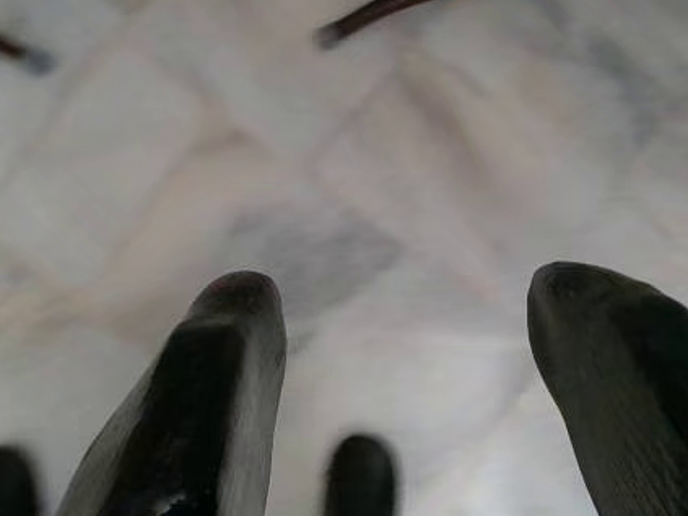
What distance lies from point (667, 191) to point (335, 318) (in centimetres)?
43.4

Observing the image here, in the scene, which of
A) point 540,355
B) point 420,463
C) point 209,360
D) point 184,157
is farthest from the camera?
point 184,157

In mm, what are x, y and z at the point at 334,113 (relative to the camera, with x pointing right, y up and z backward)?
(-11, 169, -762)

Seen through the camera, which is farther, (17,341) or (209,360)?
(17,341)

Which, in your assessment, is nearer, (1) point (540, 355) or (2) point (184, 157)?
(1) point (540, 355)

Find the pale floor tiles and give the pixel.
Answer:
(306, 103)

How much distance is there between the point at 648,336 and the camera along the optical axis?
7.1cm

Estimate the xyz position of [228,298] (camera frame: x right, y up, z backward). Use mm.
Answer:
(-15, -5, -87)

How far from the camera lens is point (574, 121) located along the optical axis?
786mm

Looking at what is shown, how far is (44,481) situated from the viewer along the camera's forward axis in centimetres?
62.8

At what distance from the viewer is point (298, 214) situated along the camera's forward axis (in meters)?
0.71

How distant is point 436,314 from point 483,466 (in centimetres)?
15.5

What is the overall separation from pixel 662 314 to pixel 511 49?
791mm

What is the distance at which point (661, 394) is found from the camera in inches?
2.54

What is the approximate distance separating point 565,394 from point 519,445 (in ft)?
1.95

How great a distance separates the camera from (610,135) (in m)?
0.79

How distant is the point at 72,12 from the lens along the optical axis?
0.81 metres

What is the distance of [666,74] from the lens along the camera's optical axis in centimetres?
81.5
